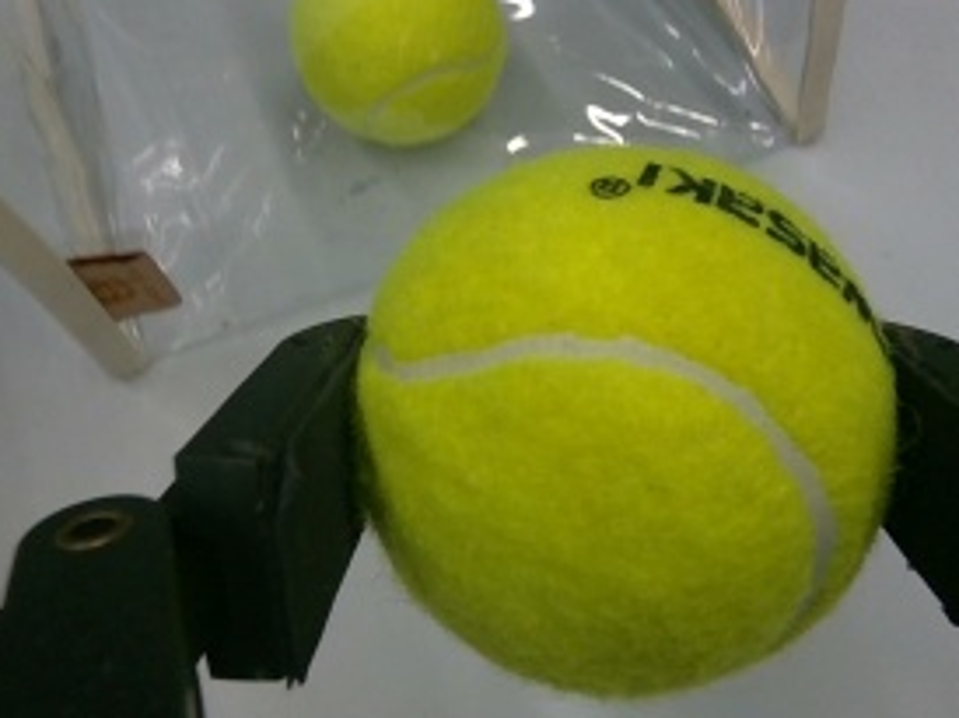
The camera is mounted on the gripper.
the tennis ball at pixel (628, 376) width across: 0.057 m
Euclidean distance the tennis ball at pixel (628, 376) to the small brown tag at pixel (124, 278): 0.165 m
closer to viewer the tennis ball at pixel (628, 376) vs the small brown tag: the tennis ball
